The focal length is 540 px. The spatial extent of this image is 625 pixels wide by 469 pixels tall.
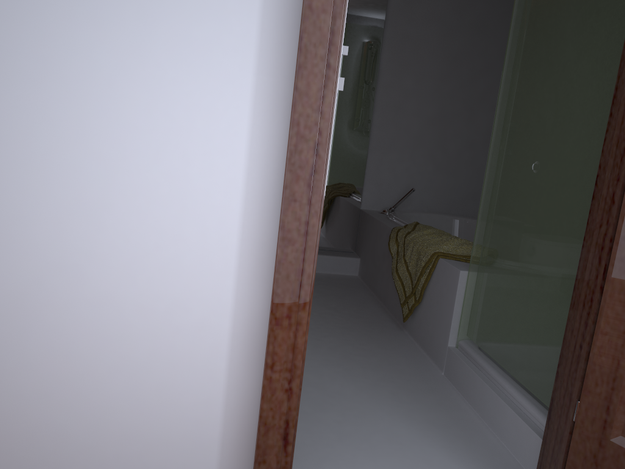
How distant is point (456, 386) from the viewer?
2142mm

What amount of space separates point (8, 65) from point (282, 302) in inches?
27.7

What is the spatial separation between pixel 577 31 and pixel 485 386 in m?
1.21

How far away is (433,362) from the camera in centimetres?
238

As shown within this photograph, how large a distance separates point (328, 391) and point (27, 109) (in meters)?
1.40

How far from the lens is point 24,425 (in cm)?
117

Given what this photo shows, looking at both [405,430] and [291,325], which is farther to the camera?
[405,430]

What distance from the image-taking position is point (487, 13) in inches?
149

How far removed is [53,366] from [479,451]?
1279 millimetres

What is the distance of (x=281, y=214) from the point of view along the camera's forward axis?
3.63 feet

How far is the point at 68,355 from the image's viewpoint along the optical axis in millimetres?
1151

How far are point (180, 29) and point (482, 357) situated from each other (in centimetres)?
160

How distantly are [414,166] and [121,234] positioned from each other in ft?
10.0

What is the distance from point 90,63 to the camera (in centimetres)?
105

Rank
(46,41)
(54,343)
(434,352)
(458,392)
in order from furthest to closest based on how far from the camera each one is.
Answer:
(434,352) → (458,392) → (54,343) → (46,41)

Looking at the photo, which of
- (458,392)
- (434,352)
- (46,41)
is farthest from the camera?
(434,352)

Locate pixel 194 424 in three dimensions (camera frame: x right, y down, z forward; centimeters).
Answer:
(-27, 43, 122)

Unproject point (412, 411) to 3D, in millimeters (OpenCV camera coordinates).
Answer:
(357, 627, 1922)

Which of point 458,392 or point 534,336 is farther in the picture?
point 458,392

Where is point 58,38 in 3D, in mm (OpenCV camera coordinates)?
(-485, -373, 1033)

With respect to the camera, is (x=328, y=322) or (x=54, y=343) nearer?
(x=54, y=343)

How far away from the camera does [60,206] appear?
1.09 metres

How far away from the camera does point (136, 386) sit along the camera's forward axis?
1184mm
